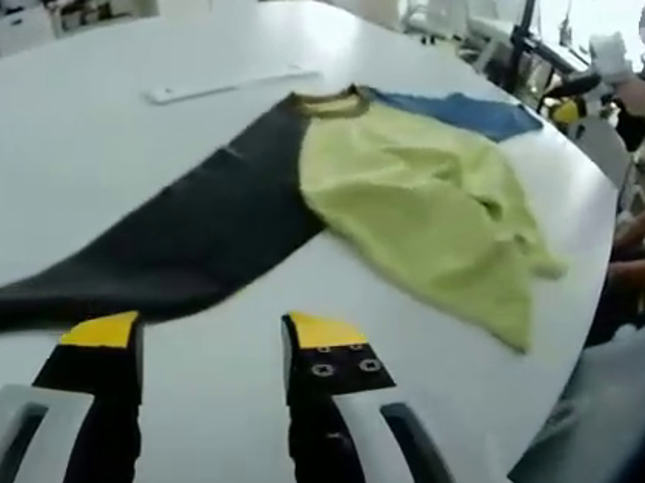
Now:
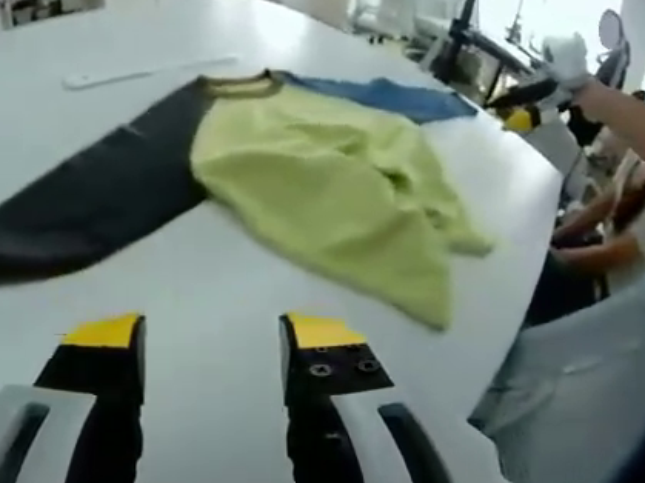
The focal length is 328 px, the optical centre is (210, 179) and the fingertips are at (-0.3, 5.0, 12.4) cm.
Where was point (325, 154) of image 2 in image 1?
[425, 182]
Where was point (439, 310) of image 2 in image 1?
[522, 334]
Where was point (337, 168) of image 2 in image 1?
[437, 196]
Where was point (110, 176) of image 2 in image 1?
[216, 203]
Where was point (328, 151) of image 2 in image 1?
[427, 178]
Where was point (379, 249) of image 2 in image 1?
[479, 279]
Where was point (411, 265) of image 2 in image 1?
[505, 293]
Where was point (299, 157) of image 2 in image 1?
[404, 187]
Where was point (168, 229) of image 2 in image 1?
[288, 264]
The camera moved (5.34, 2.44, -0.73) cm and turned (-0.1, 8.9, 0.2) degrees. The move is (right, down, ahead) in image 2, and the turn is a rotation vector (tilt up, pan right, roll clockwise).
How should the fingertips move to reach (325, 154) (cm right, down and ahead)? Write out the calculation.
In image 1: (425, 182)
Lens distortion: too large to triangulate
Estimated depth: about 29.4 cm
Right of the camera: about 10.9 cm
Down from the camera: about -2.3 cm
From the fingertips = (right, down, depth) - fingertips = (10.9, -2.3, 29.4) - (-0.3, 5.0, 12.4) = (11.2, -7.3, 17.0) cm
Between the fingers? no
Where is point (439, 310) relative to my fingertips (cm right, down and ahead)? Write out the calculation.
In image 1: (522, 334)
Lens distortion: too large to triangulate
Estimated depth: about 19.2 cm
Right of the camera: about 17.7 cm
Down from the camera: about 10.1 cm
From the fingertips = (right, down, depth) - fingertips = (17.7, 10.1, 19.2) - (-0.3, 5.0, 12.4) = (18.0, 5.1, 6.8) cm
Between the fingers? no
